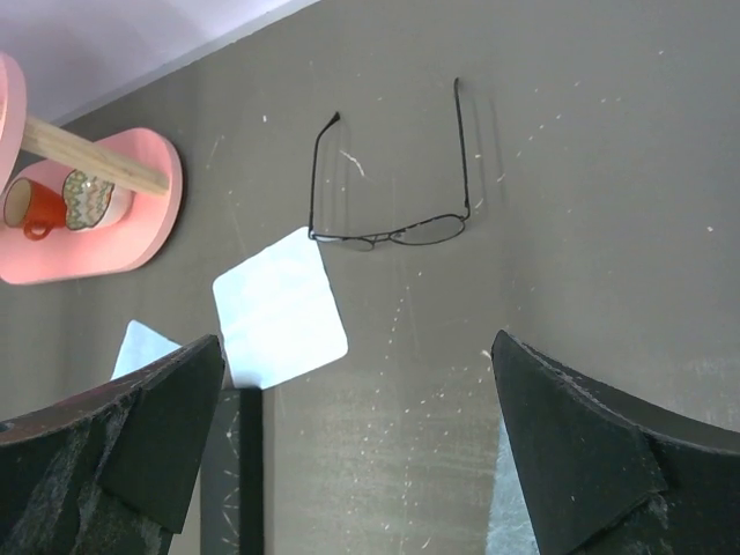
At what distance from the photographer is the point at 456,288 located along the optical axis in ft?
1.220

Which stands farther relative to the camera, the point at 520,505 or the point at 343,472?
the point at 343,472

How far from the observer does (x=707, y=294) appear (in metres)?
0.293

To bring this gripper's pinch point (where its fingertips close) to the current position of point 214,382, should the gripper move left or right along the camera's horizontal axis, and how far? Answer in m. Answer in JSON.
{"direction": "left", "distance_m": 0.045}

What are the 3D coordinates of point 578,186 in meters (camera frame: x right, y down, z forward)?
(0.158, -0.072, 0.340)

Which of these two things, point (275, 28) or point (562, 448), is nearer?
point (562, 448)

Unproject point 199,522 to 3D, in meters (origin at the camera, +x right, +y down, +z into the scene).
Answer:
(-0.173, 0.245, 0.456)

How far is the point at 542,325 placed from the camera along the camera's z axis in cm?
33.7

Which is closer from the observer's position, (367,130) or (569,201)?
(569,201)

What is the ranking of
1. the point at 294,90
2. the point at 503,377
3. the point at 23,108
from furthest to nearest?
the point at 294,90 > the point at 23,108 > the point at 503,377

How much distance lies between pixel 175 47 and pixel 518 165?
1.607 feet

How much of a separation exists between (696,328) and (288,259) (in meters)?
0.342

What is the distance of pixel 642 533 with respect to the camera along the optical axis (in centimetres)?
7.2

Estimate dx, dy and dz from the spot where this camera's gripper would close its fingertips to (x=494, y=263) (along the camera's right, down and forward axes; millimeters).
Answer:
(103, -35, 212)

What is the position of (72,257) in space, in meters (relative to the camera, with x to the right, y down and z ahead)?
(-0.390, -0.032, 0.588)

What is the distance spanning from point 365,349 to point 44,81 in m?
0.630

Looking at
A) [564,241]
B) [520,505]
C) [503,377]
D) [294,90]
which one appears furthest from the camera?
[294,90]

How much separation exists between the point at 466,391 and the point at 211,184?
370 millimetres

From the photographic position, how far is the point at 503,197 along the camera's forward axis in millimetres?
365

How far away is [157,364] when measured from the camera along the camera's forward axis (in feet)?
0.363

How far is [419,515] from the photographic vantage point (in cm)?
35.7

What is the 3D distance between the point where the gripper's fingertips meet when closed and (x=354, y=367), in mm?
261

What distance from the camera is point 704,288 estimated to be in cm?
29.4

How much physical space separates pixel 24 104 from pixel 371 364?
37.2 centimetres

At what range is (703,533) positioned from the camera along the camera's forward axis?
0.201 feet

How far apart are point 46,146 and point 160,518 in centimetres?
42.3

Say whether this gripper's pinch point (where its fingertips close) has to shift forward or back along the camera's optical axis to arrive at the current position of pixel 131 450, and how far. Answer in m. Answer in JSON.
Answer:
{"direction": "back", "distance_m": 0.059}
